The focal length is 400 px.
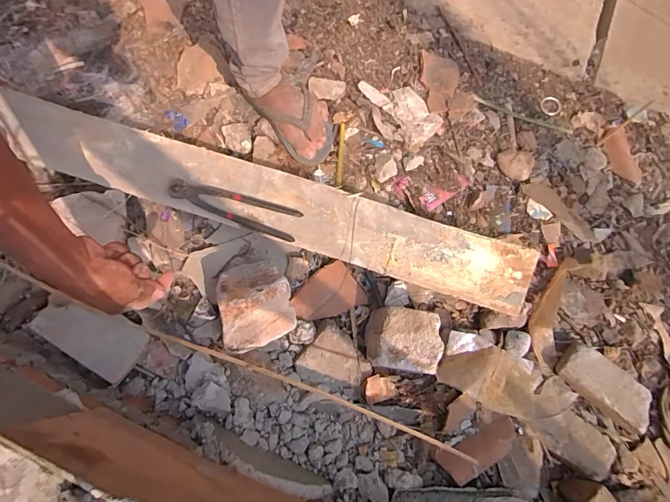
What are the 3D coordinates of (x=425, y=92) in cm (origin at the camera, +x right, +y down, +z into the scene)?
(20.4, -35.9, 89.9)

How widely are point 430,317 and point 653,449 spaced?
0.445m

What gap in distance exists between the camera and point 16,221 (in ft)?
1.146

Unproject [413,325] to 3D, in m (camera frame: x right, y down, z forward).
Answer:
(0.127, 0.121, 0.643)

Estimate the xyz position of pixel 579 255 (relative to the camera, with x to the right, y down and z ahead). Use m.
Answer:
(0.488, 0.010, 0.794)

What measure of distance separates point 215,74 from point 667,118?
1.039 meters

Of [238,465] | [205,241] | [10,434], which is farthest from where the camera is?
[205,241]

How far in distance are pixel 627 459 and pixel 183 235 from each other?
856 mm

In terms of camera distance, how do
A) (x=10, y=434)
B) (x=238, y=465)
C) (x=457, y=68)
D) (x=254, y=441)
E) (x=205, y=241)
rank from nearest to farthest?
1. (x=10, y=434)
2. (x=238, y=465)
3. (x=254, y=441)
4. (x=205, y=241)
5. (x=457, y=68)

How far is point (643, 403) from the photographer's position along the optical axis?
25.87 inches

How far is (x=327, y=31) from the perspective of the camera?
36.24 inches

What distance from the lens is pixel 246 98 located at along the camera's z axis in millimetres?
817

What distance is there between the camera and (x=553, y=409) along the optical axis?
686 mm

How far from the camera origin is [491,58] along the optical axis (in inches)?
38.08

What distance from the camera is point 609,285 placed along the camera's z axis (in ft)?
2.542

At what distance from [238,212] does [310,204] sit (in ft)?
0.402

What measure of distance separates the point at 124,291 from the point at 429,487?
21.31 inches

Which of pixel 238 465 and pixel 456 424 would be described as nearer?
pixel 238 465

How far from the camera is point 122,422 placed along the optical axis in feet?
1.725

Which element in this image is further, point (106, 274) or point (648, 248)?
point (648, 248)

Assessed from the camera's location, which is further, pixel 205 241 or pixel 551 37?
pixel 551 37

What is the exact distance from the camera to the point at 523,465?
65.9 centimetres

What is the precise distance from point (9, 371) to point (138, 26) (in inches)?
28.85
